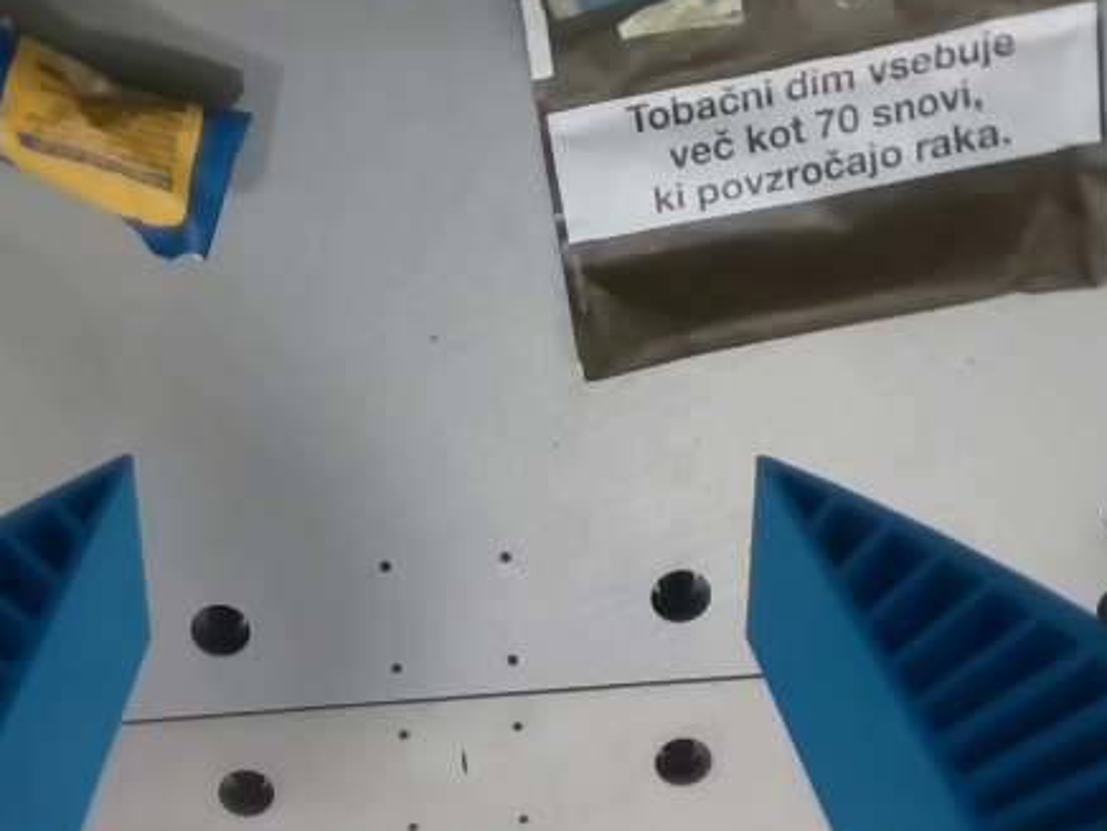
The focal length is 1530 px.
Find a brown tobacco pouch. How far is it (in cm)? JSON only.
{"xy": [867, 151], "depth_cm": 40.5}
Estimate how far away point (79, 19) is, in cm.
39.3
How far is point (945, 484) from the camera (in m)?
0.451
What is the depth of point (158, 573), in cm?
46.1
